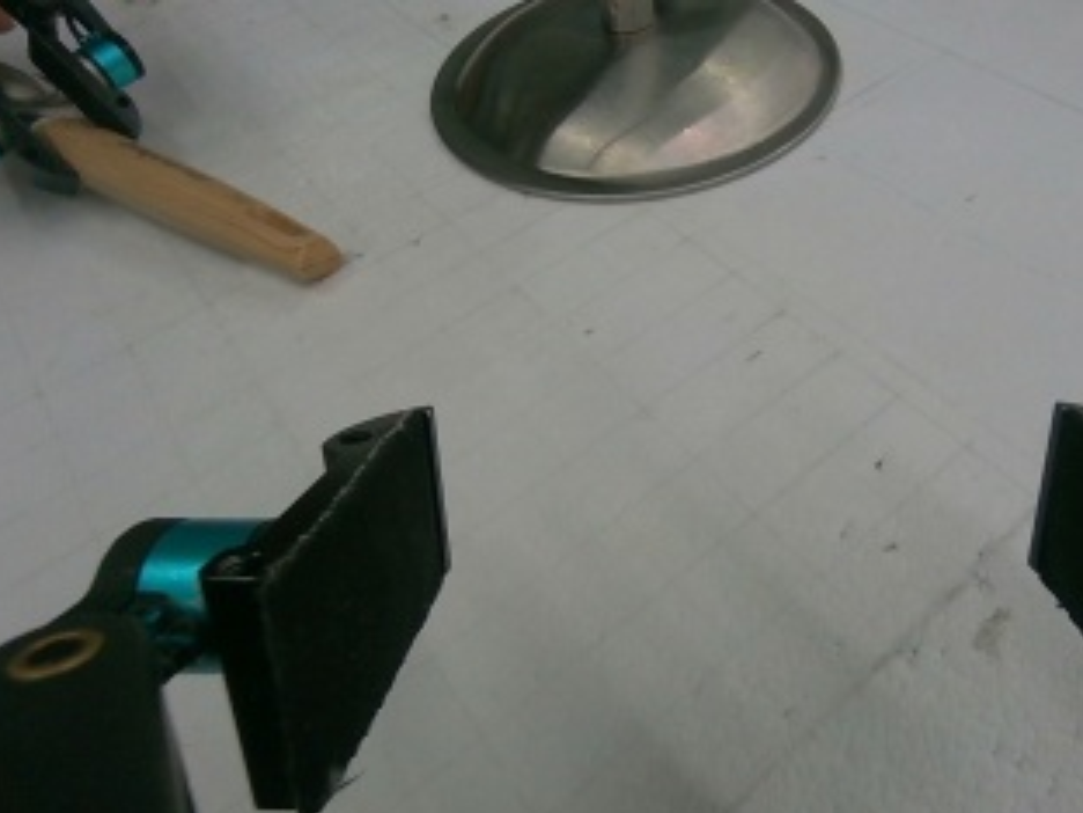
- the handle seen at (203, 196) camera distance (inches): 8.9
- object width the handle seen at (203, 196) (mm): 20
